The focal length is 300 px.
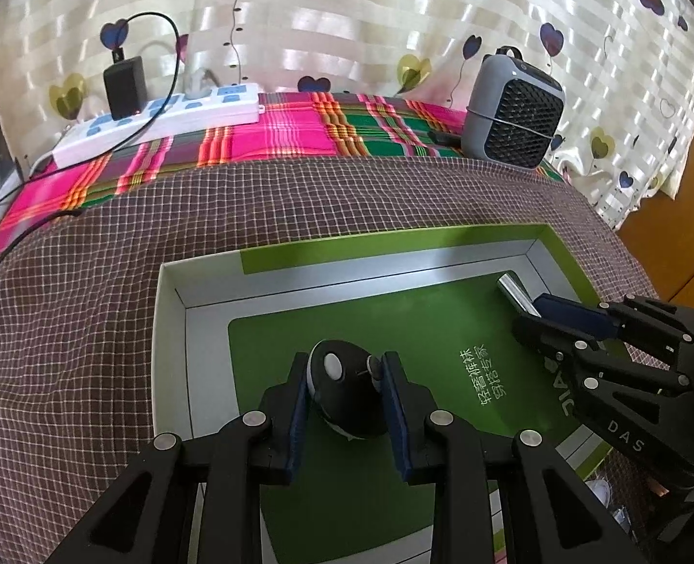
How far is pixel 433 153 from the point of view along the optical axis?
27.6 cm

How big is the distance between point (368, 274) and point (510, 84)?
0.24 metres

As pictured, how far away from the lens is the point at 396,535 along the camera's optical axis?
0.09m

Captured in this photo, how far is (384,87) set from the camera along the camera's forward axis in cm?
36.9

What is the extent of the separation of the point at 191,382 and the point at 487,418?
14.2cm

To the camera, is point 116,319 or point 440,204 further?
point 440,204

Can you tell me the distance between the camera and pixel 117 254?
0.482 ft

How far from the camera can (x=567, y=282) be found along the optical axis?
16.8 centimetres

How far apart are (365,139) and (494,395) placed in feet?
0.83

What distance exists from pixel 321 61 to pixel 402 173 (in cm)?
22.3

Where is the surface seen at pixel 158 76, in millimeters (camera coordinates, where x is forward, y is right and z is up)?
(265, -248, 272)

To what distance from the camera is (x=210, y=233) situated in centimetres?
17.2

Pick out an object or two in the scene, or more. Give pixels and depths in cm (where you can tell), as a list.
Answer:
- pink-and-green plaid cloth (296, 134): 26.4 cm
- green box (170, 343): 10.7 cm
- grey heater (514, 110): 22.8 cm
- cream striped curtain (393, 13)
- black disc (345, 394): 10.0 cm
- brown checked cloth (78, 318)

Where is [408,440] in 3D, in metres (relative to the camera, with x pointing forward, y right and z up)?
(0.071, 0.017, -0.042)

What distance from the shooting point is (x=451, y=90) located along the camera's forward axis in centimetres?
37.6

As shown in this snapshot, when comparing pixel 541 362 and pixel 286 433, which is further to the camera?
pixel 541 362

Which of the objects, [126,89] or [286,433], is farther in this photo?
[126,89]

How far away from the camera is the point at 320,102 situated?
13.00 inches
